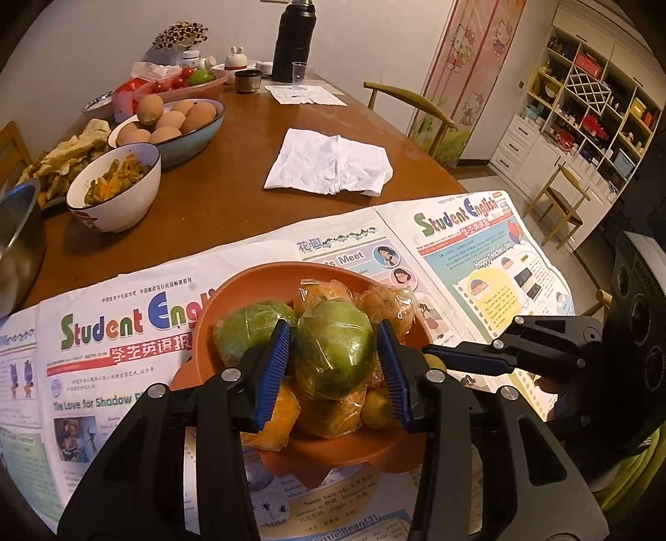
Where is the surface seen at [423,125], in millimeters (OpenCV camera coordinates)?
(655, -1012, 1572)

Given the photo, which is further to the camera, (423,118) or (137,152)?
(423,118)

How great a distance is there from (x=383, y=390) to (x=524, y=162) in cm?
316.7

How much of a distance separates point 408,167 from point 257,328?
34.9 centimetres

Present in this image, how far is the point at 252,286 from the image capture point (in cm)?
17.1

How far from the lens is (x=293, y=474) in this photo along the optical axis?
0.101 metres

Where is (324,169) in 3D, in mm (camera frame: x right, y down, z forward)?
(-10, -124, 313)

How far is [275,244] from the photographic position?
0.218 metres

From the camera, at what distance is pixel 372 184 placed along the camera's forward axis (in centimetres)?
28.2

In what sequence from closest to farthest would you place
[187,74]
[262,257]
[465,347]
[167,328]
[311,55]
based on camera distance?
[465,347] → [167,328] → [262,257] → [187,74] → [311,55]

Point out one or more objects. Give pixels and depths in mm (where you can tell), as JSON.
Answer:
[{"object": "white cloth", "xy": [333, 166], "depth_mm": 317}, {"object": "white food bowl", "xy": [114, 187]}, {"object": "large wrapped green fruit", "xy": [333, 349], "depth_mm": 108}, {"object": "orange bowl", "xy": [233, 303]}, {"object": "black flask", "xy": [293, 42]}]

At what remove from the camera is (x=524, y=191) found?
7.394ft

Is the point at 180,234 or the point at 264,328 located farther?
the point at 180,234

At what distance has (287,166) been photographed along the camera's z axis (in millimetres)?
303

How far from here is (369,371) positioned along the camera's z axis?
0.115 m

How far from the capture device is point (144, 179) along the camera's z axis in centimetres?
17.2

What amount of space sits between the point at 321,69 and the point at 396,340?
49.67 inches

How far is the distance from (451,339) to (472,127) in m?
2.359
